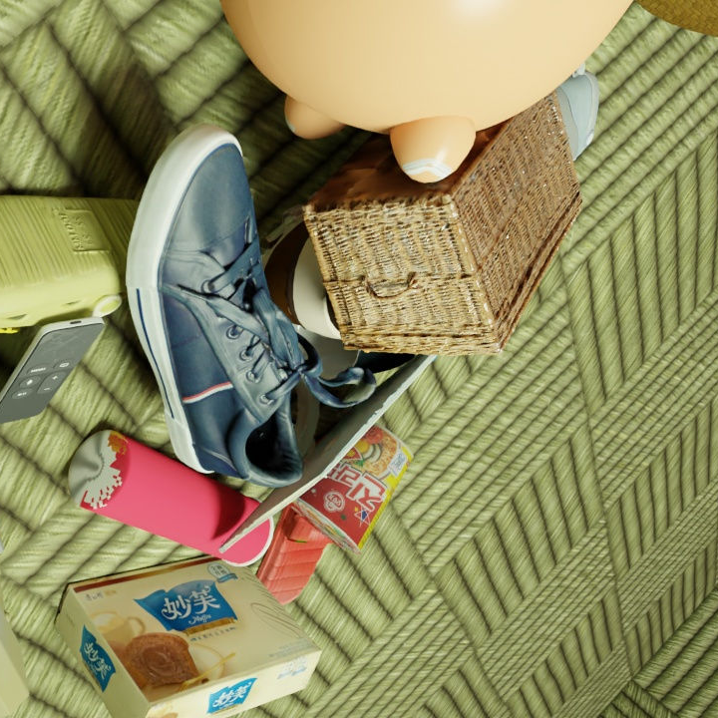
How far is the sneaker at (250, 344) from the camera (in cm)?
62.4
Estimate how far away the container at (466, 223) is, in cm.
62.0
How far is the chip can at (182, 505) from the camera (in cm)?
82.1
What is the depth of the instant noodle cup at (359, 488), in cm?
90.5
